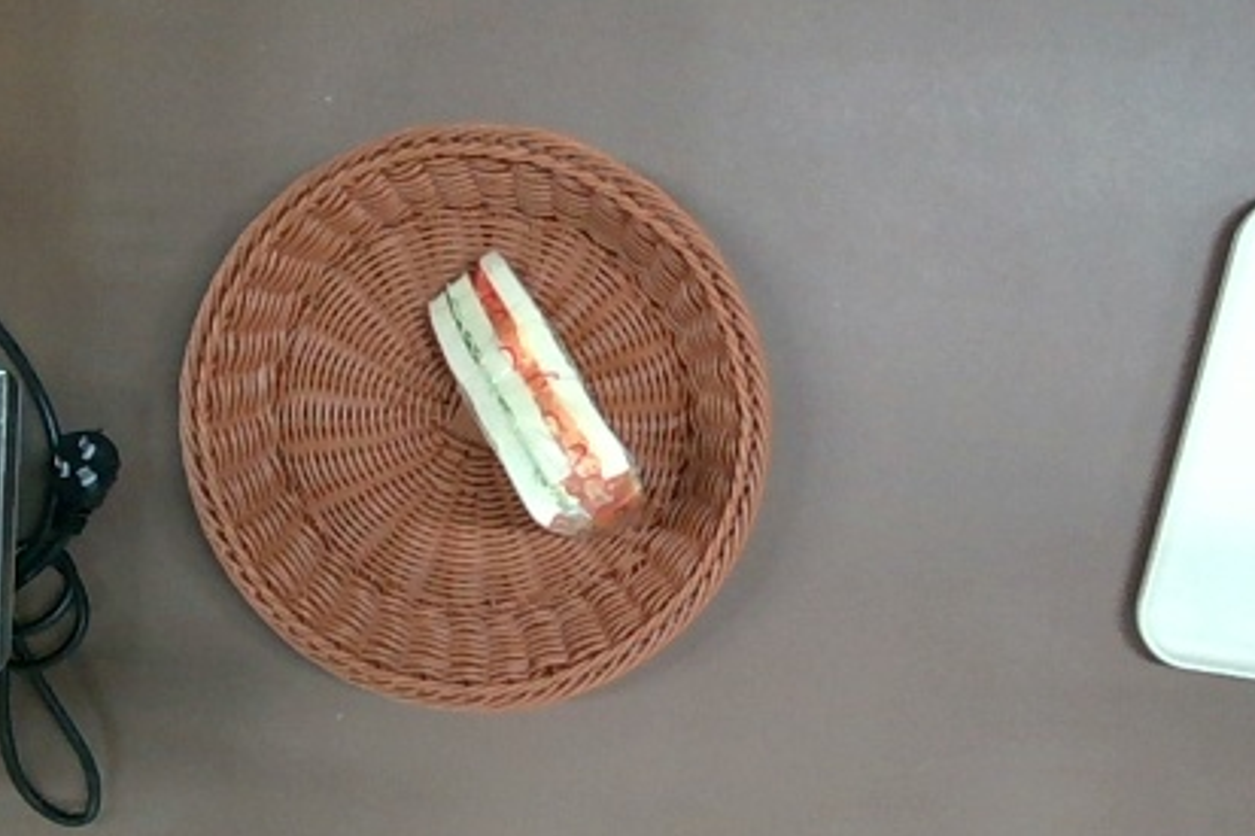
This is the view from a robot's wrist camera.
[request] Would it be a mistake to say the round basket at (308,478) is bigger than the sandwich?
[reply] No.
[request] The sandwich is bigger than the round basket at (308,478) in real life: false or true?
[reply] False.
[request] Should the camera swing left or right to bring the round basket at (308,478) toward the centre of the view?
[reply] Left.
